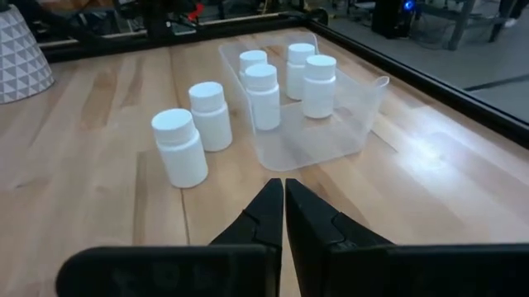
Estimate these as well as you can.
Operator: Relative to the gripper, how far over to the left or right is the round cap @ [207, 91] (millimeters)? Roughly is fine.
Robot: left 69 millimeters
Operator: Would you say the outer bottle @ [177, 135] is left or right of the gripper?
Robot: left
